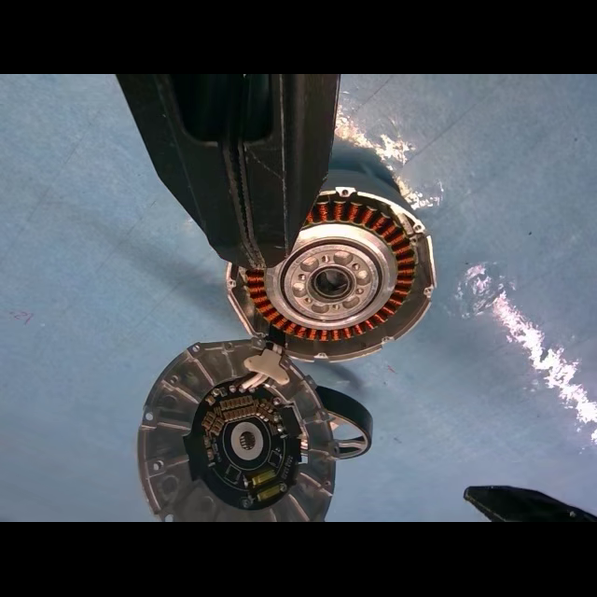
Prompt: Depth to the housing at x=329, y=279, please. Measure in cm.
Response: 17.4 centimetres

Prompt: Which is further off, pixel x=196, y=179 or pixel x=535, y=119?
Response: pixel x=535, y=119

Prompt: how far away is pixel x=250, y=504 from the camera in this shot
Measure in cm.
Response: 14.7 centimetres

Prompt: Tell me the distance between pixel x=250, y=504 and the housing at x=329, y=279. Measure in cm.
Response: 10.2 centimetres

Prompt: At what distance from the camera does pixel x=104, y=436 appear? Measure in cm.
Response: 28.9 centimetres

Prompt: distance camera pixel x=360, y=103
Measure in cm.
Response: 15.5 centimetres

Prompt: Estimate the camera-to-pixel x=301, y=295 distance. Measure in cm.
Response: 17.6 centimetres

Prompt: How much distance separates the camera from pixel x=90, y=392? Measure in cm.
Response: 25.6 centimetres

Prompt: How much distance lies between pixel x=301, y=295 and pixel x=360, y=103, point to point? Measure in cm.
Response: 8.7 centimetres

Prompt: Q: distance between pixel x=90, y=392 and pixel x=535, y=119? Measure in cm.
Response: 30.6 centimetres

